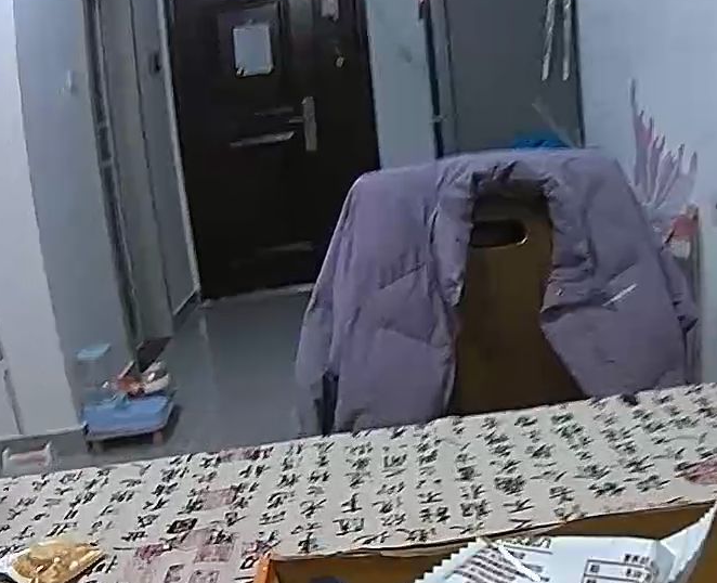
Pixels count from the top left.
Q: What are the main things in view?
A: There is a table with a cloth covered in written characters, an open box with packaging in it, a chair with a jacket over it, a dark door, and some items on the floor by the wall.
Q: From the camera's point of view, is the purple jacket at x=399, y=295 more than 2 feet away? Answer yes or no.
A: yes
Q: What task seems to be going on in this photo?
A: No clear task can be seen, since nothing is being held or moved in view.
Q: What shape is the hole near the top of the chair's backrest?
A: It is a rounded oblong slot.
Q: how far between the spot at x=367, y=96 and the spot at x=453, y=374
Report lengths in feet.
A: 12.0 feet
